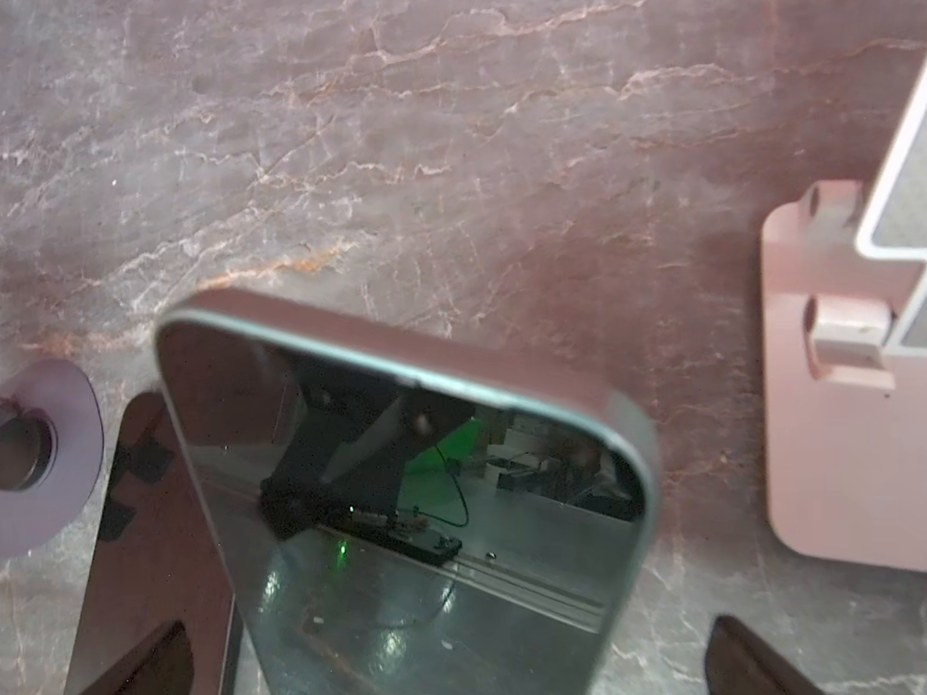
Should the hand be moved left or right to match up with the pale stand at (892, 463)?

right

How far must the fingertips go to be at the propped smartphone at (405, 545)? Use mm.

28 mm

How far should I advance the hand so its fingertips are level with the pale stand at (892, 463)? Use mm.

65 mm

